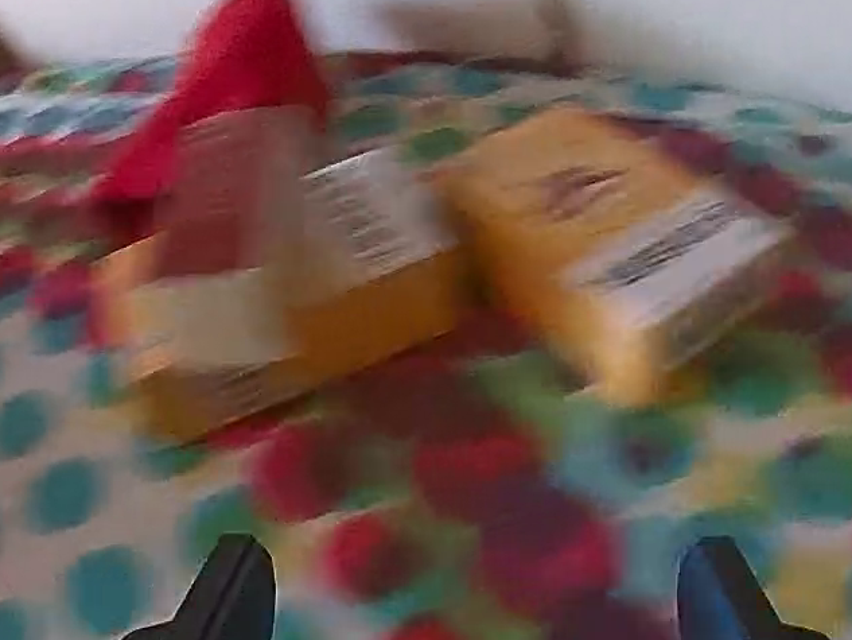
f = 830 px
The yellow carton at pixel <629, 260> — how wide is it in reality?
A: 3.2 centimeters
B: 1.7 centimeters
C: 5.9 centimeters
C: 5.9 centimeters
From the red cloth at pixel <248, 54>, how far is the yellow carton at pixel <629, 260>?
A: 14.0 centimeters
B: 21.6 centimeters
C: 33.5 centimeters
A: 14.0 centimeters
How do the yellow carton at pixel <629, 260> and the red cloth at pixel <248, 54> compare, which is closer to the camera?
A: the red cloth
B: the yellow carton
B: the yellow carton
